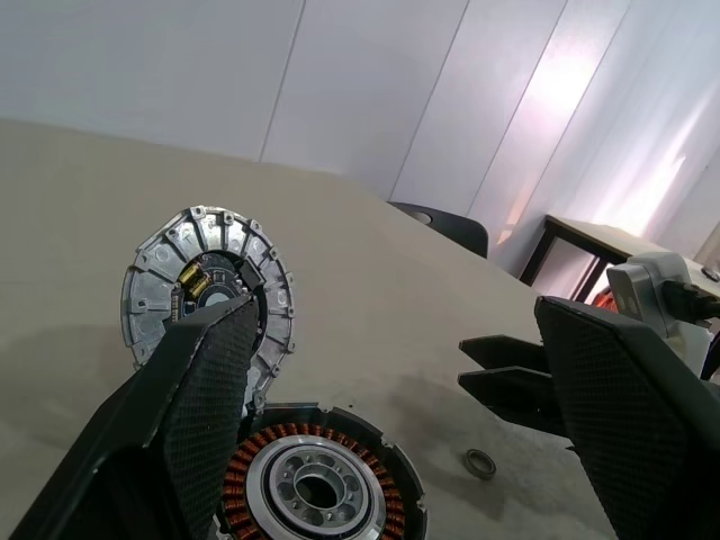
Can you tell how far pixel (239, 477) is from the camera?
Estimated at 17.0 cm.
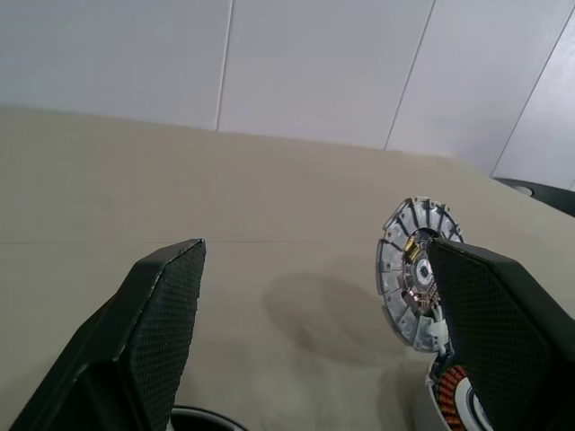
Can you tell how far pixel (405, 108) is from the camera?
Estimated at 77.1 cm.
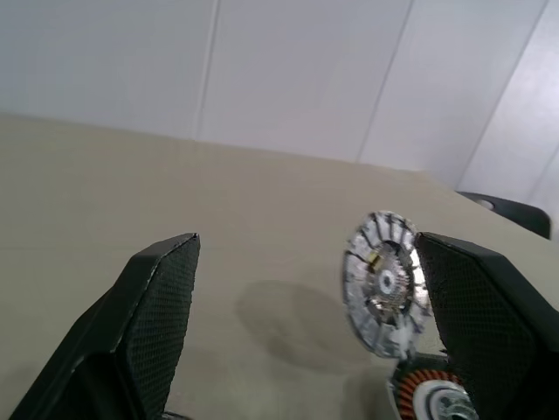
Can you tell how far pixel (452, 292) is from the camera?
Estimated at 8.4 cm.
